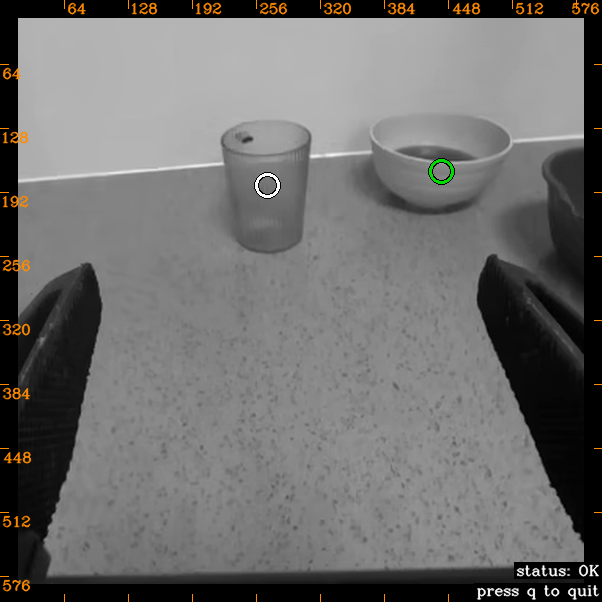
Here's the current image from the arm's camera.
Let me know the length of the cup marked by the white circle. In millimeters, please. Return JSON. {"answer_mm": 131}
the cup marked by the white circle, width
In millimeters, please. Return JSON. {"answer_mm": 74}
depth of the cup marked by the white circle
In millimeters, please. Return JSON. {"answer_mm": 461}
